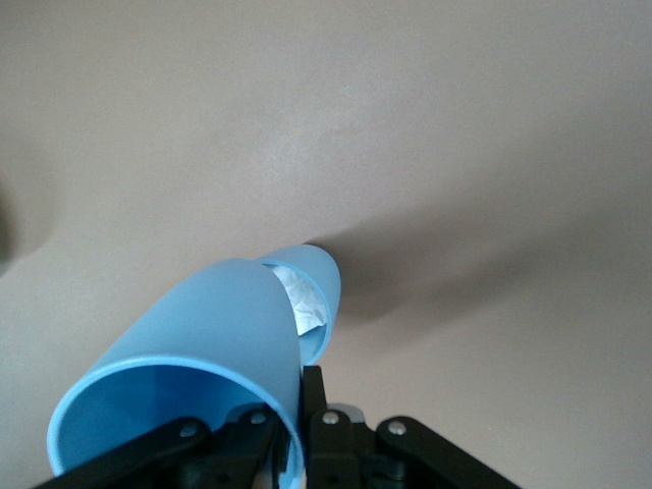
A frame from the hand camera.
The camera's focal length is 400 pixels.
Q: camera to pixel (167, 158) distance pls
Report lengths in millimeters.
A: 356 mm
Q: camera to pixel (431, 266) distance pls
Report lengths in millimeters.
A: 330 mm
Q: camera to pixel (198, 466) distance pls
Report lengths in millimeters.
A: 104 mm
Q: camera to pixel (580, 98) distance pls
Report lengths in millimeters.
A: 282 mm
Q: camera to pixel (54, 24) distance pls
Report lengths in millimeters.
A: 350 mm
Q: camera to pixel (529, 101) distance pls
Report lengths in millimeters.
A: 289 mm
